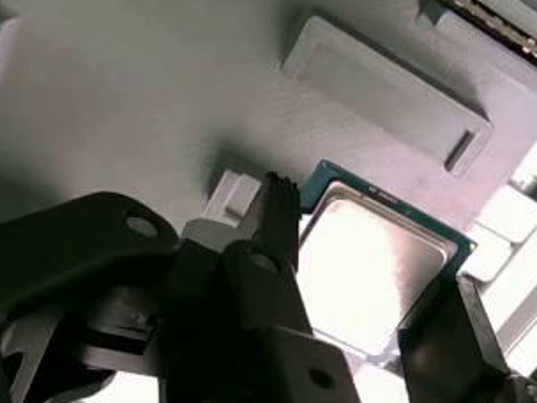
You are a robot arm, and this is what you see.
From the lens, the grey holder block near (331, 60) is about 7 in away.
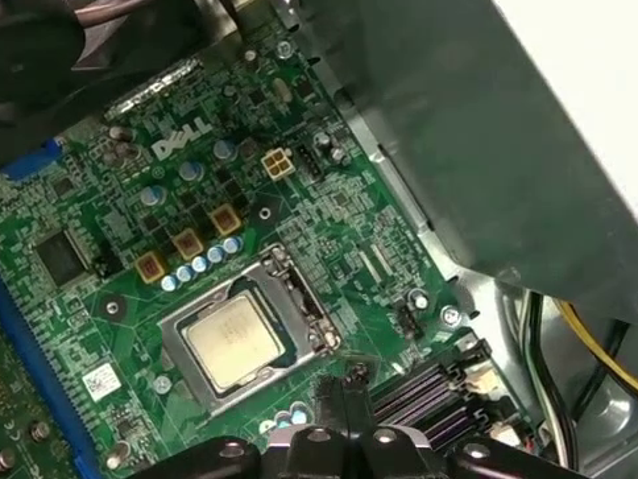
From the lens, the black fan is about 5 in away.
